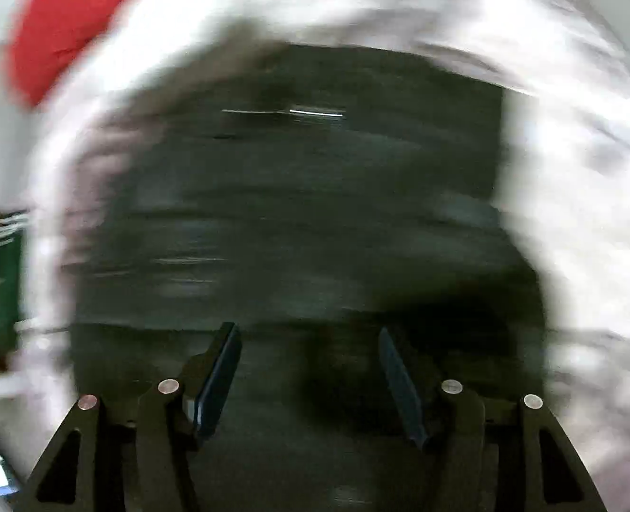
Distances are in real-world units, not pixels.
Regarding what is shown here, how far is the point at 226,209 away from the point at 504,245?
209 mm

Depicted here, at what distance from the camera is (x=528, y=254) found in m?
0.18

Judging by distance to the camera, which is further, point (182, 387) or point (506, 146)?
point (506, 146)

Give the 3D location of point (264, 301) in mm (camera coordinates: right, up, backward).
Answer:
(-34, -30, -192)

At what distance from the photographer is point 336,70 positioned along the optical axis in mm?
234

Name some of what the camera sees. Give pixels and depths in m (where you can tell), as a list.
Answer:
- red garment (70, 12)
- jacket (312, 197): 0.207 m
- blanket (597, 216)

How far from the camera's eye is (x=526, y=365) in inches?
6.08

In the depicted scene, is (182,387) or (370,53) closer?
(182,387)

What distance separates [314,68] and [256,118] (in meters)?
0.08

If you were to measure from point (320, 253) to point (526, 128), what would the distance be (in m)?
0.21

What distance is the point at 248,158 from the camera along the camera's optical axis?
0.22 metres

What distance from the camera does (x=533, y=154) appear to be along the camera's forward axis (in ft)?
0.61

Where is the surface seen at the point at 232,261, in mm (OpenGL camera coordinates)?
(-58, -4, -203)

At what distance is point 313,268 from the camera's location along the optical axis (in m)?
0.19

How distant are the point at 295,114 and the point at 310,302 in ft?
0.50

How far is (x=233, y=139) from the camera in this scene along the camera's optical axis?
0.23 meters

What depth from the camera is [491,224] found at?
18.6cm

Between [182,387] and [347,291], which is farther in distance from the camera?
[347,291]
